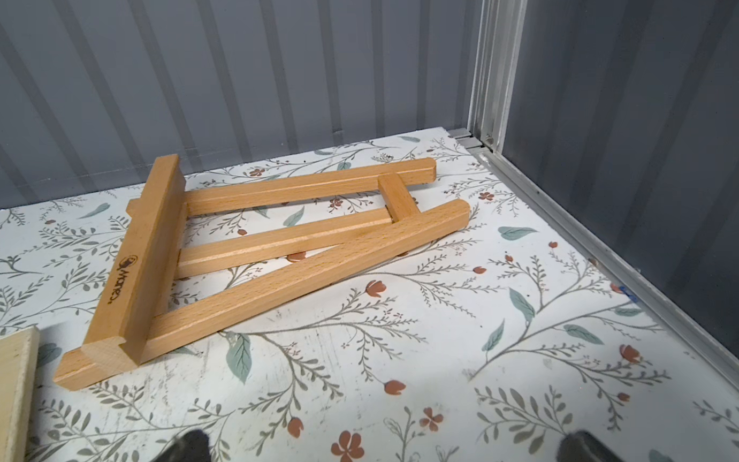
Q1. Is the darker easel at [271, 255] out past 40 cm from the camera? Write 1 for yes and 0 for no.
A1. 0

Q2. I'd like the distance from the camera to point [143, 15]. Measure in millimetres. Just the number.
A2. 344

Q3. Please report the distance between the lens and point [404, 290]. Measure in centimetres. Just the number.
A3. 26.1

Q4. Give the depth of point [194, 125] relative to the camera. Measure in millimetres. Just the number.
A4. 404

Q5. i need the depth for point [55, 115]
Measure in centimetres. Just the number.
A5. 37.0

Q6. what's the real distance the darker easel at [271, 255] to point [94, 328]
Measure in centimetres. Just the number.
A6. 12.1

